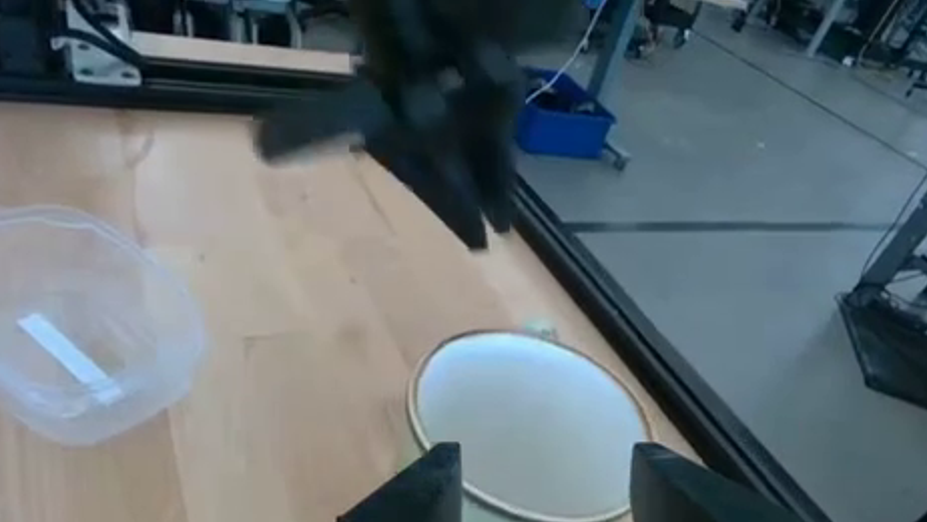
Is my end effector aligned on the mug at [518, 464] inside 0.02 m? No.
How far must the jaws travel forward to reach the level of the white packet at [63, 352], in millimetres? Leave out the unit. 227
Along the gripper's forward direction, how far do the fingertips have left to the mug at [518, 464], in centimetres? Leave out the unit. 9.4
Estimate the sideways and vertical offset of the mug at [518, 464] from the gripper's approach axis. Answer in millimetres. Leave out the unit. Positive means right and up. 2, -53
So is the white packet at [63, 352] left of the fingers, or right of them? left
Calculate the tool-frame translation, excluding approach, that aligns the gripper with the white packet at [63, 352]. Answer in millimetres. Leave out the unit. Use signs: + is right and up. -235, -63
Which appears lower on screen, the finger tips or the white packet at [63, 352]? The finger tips.
